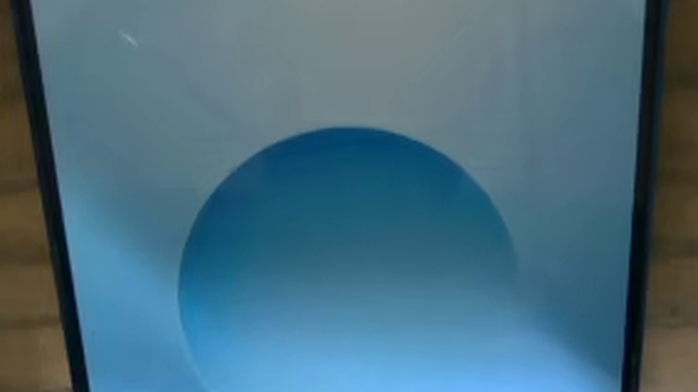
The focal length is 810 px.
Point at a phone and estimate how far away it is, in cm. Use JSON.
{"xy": [341, 57], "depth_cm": 9.2}
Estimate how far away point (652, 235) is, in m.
0.107
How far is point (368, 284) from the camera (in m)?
0.101
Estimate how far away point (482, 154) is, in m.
0.096
